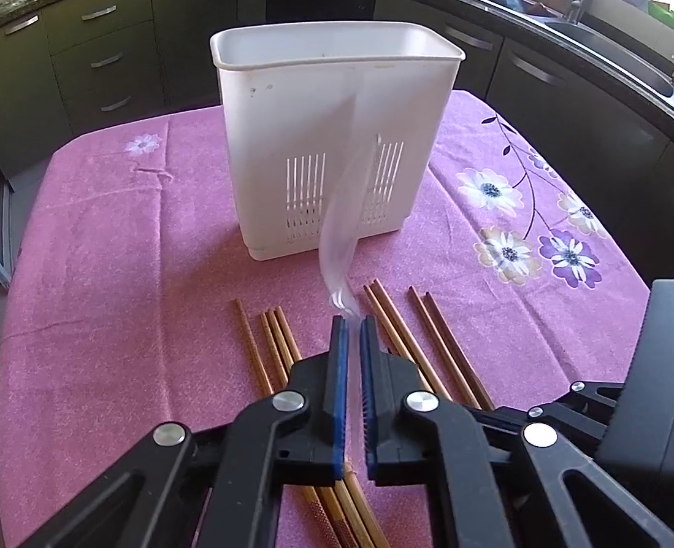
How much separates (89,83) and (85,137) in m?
1.259

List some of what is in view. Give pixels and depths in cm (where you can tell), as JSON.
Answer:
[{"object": "counter", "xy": [568, 48], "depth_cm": 51.8}, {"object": "clear plastic spoon", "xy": [346, 208]}, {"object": "pink flowered cloth", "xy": [122, 251], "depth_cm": 27.4}, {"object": "white slotted utensil holder", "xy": [334, 135], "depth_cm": 20.4}]

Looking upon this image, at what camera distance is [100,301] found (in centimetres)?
24.6

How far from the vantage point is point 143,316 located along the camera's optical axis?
24.4 centimetres

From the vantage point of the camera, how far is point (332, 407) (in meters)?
0.082

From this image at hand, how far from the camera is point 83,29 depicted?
99.0cm

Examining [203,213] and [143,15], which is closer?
[203,213]

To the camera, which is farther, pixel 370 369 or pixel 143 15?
pixel 143 15

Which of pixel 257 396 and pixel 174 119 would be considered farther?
pixel 174 119

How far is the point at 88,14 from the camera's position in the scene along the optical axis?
955mm

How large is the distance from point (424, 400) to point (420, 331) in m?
0.179

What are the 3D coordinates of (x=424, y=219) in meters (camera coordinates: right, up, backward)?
(0.076, 0.047, -0.322)

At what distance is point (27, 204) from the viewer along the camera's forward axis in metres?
1.208

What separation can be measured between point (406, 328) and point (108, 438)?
0.696ft

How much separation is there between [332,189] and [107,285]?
18.8 cm

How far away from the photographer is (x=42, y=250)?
264 millimetres

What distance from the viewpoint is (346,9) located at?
910 millimetres

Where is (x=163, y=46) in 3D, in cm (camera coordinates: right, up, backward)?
(-77.2, 96.2, -129.4)
